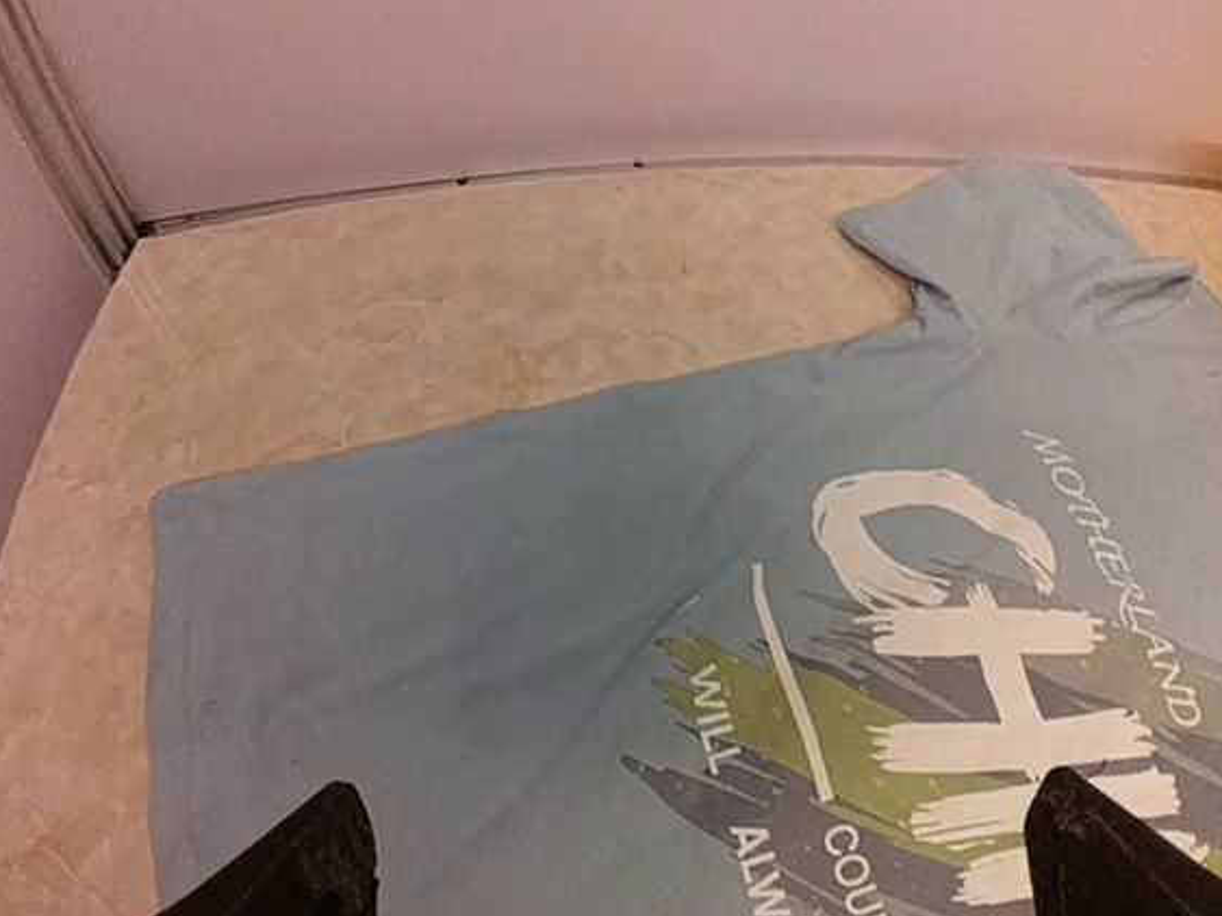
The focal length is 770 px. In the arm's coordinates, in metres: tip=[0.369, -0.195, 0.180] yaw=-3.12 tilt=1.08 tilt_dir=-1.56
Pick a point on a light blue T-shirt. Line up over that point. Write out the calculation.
Light blue T-shirt: at (702, 669)
Where the gripper would land: (688, 889)
Offset right in the image: about 0.006 m
Offset up in the image: about 0.081 m
Image right, in the arm's axes = (cos(yaw), sin(yaw)) = (cos(-3.12), sin(-3.12)) = (-1.000, -0.022)
Image up, in the arm's axes = (-sin(yaw), cos(yaw)) = (0.022, -1.000)
Move = offset right * image right + offset up * image up = 0.006 * (-1.000, -0.022) + 0.081 * (0.022, -1.000) = (-0.004, -0.081) m
Target = tip + move = (0.369, -0.195) + (-0.004, -0.081) = (0.365, -0.276) m
Length of the move = sqrt((-0.004)^2 + (-0.081)^2) = 0.081 m
Lined up already (within 0.02 m)? 0.081 >= 0.02, so no
